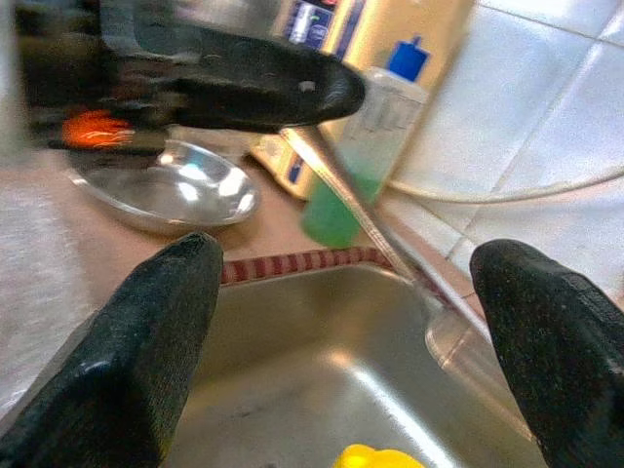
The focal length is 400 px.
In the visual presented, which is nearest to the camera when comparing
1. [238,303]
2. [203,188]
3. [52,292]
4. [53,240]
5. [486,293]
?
[486,293]

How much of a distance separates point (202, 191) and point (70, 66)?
0.294 metres

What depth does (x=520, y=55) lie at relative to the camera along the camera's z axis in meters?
0.418

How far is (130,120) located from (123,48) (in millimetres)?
18

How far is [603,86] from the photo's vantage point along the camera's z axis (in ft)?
1.210

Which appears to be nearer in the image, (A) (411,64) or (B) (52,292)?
(B) (52,292)

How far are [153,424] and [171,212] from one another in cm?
29.6

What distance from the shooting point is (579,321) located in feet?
0.209

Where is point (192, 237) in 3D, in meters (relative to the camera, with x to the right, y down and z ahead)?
(-0.029, 0.002, 0.094)

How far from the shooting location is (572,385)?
2.53 inches

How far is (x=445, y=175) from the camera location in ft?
1.562

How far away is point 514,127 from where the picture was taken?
1.382ft

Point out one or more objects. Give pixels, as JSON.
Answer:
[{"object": "thin metal utensil", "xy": [361, 218]}]

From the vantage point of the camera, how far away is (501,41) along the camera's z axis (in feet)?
1.409

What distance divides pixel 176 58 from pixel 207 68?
0.036ft

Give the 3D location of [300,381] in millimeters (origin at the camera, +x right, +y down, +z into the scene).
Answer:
(-12, 163, 418)

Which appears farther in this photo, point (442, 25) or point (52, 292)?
point (442, 25)

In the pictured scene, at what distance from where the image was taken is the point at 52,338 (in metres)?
0.177
